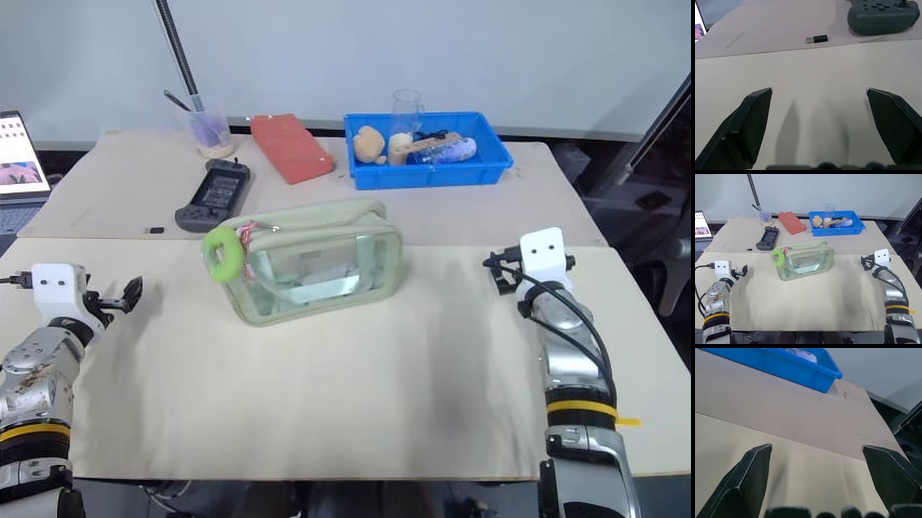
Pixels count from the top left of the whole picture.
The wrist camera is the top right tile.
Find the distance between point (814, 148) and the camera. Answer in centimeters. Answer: Depth: 10.9 cm.
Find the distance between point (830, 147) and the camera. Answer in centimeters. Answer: Depth: 10.7 cm.
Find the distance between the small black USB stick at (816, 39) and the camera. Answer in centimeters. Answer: Depth: 21.7 cm.
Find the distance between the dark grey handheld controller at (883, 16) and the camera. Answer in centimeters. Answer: Depth: 18.6 cm.
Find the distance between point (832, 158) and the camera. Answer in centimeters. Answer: Depth: 10.2 cm.
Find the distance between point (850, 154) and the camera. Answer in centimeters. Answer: Depth: 10.1 cm.
